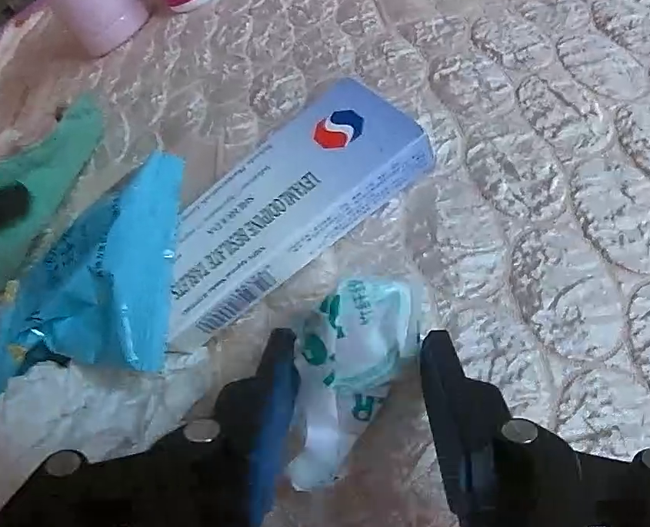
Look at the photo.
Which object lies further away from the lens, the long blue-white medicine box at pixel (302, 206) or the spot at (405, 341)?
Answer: the long blue-white medicine box at pixel (302, 206)
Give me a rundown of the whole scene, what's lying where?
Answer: A long blue and white medicine-style carton lies diagonally on a shiny, quilted pinkish cover, with a bright blue packet and a green item to its left. A crumpled white and green wrapper sits between two black gripper fingers at the bottom. Part of a pink container shows at the top left.
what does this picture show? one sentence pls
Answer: A close-up from a gripper reaching for a crumpled wrapper among a few small packages on a quilted surface.
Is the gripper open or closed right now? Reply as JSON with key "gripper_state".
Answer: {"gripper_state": "open"}
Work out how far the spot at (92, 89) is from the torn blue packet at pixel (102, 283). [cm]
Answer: 23.2 cm
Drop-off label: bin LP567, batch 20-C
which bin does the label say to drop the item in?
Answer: Bin LP567
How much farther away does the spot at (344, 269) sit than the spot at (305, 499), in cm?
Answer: 3.0 cm
